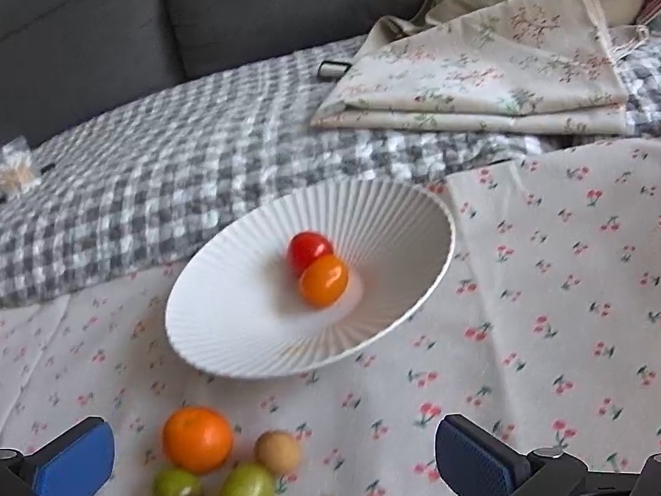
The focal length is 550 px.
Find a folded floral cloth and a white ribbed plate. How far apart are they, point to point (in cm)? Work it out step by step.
Folded floral cloth: pixel (482, 77), depth ≈ 51.3 cm
White ribbed plate: pixel (246, 327), depth ≈ 40.7 cm
Gap across the image ≈ 34.2 cm
Depth gap = 51.3 - 40.7 = 10.6 cm
Straight-line distance = sqrt(gap across the image^2 + depth gap^2) = sqrt(34.2^2 + 10.6^2) = 35.8 cm
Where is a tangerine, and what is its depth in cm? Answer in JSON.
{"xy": [198, 439], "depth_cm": 31.8}
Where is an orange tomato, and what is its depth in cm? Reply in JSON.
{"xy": [323, 281], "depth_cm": 39.8}
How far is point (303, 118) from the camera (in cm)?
58.3
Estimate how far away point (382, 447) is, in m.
0.294
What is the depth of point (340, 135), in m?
0.524
